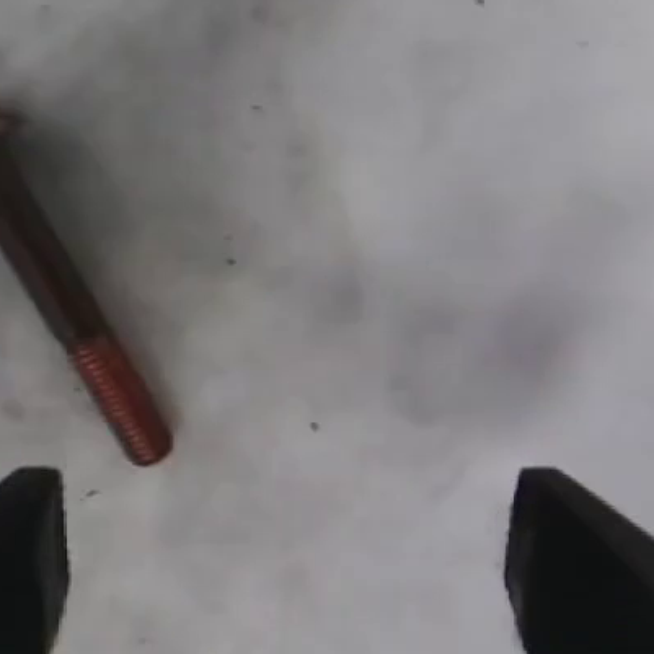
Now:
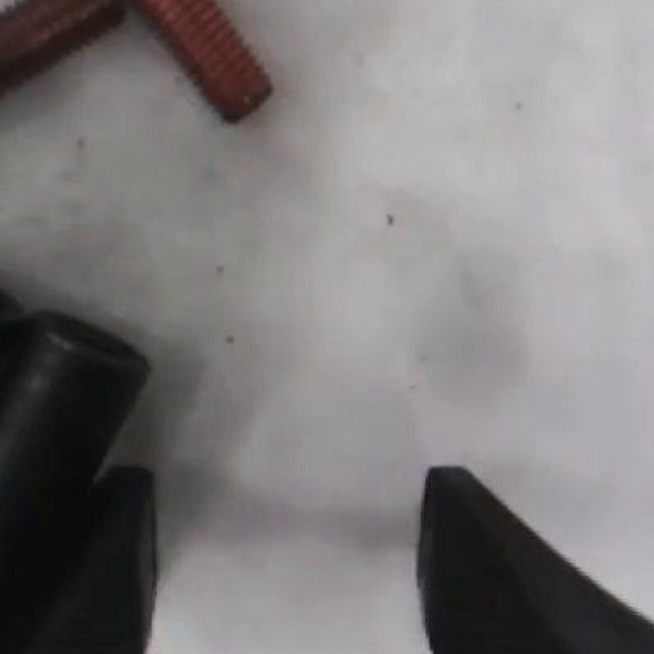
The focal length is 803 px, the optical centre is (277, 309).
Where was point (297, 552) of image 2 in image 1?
out of view
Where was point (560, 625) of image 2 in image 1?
on the gripper
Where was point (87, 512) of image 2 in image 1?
on the gripper
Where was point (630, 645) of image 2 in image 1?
on the gripper
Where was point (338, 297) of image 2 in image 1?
out of view
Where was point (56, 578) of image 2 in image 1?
on the gripper
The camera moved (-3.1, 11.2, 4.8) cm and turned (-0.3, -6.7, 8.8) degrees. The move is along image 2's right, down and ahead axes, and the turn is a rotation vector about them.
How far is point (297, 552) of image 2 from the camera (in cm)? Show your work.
In image 1: out of view, so can't triangulate
Depth ~ 13.1 cm
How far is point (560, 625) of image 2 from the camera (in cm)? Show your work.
In image 1: it moves with the camera, so can't triangulate
Depth ~ 7.7 cm
